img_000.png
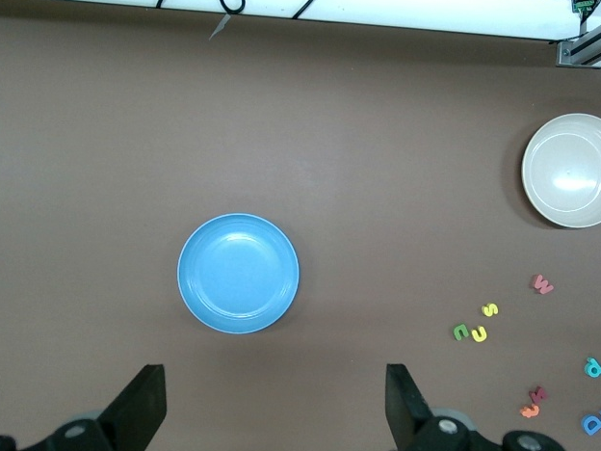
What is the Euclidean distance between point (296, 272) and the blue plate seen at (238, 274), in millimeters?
98
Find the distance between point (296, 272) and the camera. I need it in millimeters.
614
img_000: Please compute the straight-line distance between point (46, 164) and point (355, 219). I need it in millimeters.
526
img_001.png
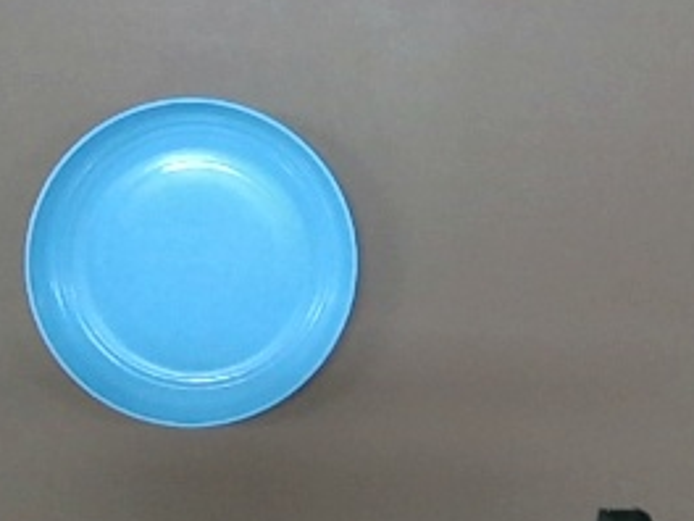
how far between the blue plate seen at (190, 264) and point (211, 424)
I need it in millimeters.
97
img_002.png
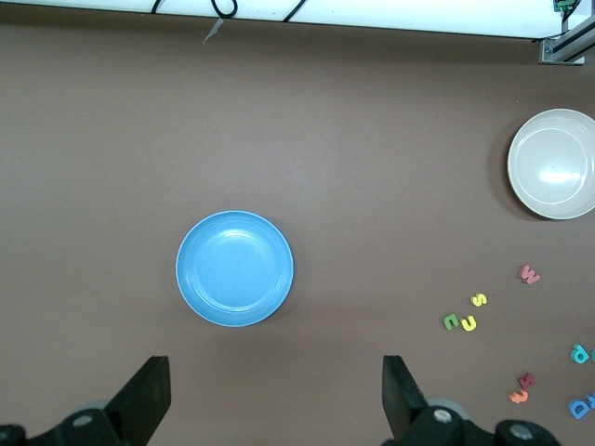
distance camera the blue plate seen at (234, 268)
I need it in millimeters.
627
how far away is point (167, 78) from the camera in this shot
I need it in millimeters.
624
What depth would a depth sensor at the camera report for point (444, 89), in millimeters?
649
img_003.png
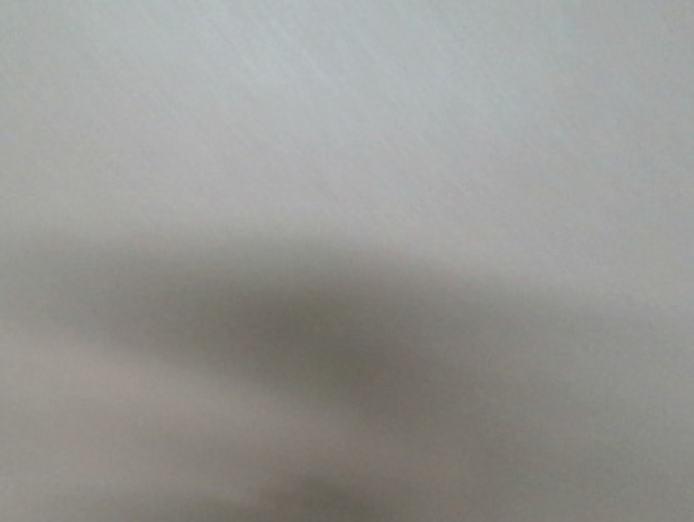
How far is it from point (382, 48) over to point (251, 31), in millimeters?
38
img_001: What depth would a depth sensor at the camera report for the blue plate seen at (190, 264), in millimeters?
633
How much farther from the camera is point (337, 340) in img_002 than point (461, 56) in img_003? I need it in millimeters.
424
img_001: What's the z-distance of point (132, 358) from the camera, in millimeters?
637
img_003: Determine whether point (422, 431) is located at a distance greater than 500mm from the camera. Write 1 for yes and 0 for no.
0
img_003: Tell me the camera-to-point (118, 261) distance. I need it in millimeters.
220
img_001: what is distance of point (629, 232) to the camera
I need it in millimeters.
646
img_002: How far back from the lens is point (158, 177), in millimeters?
625
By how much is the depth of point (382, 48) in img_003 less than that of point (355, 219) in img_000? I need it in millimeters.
427
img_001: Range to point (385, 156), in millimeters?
635
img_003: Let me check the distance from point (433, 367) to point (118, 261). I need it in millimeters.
102
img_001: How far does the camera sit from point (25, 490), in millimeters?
652
